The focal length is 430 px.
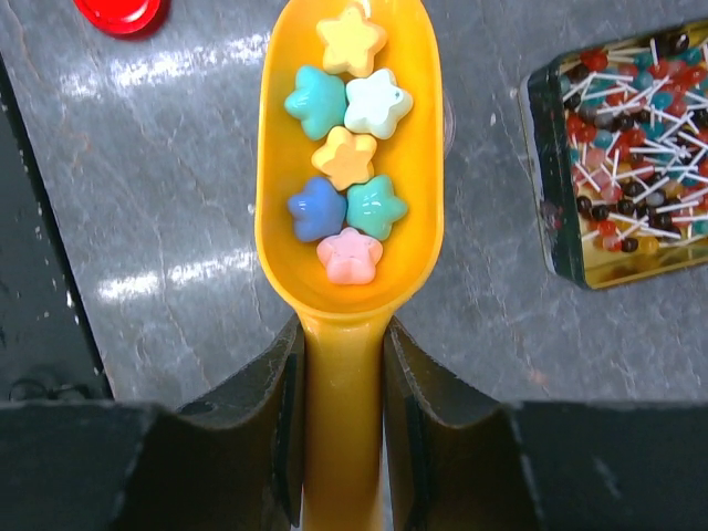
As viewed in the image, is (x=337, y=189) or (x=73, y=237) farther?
(x=73, y=237)

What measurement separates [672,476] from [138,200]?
364mm

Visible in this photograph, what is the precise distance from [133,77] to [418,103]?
26.8 cm

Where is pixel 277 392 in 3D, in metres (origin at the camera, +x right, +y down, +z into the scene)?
(-0.015, 0.025, 0.086)

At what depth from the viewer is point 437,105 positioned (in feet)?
0.440

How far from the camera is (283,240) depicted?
0.141m

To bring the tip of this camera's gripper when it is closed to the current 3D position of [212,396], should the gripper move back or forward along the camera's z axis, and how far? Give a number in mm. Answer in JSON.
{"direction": "back", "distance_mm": 65}

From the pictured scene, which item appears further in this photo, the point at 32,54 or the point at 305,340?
the point at 32,54

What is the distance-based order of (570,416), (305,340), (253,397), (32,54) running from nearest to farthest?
(570,416), (253,397), (305,340), (32,54)

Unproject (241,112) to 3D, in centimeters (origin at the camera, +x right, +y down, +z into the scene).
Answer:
(-8.4, -11.7, 32.7)

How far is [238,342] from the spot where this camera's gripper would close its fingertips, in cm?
23.8

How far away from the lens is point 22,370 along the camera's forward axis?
0.351 metres

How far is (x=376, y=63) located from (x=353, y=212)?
0.175ft

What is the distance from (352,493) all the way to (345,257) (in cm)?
7.1

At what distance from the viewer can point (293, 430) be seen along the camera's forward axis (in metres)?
0.101

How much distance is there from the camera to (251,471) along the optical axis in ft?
0.198

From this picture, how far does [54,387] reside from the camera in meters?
0.357

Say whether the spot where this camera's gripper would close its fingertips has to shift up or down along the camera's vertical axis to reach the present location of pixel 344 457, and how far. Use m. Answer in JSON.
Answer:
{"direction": "down", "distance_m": 0.034}

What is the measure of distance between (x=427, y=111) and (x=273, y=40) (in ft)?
0.180

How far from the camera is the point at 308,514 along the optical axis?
0.125m

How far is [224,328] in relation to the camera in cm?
36.0

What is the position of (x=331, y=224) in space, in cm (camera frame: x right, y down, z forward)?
(-0.7, -1.4, 14.4)

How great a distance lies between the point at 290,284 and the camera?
0.132m

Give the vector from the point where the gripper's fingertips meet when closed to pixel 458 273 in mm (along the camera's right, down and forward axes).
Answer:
(92, -15, 217)

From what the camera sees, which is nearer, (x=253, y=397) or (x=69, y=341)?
(x=253, y=397)

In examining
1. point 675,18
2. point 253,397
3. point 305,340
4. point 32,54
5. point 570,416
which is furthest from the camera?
point 675,18

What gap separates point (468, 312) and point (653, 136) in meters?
0.200
